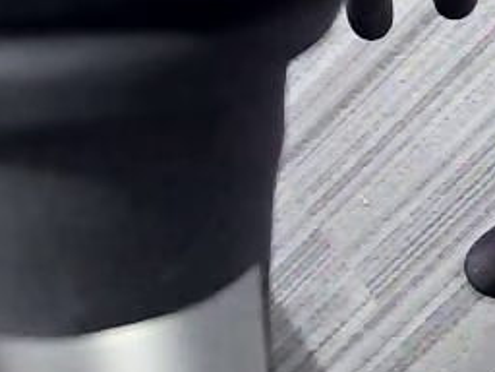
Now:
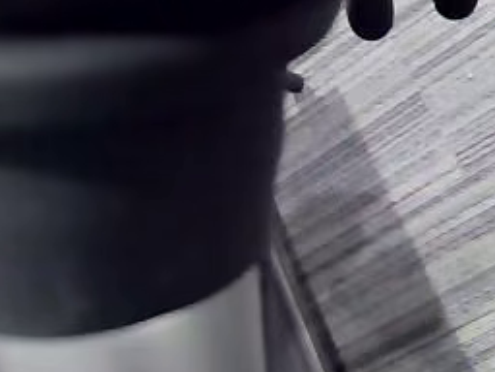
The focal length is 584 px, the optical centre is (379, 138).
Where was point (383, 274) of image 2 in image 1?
out of view
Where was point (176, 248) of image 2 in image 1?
on the gripper
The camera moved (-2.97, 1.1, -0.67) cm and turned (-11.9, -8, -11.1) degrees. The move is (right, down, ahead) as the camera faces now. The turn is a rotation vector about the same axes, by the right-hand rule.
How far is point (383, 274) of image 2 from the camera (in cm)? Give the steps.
In image 1: out of view, so can't triangulate
Depth by eye ≈ 71.8 cm
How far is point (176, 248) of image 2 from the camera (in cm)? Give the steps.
In image 1: it moves with the camera, so can't triangulate
Depth by eye ≈ 6.3 cm
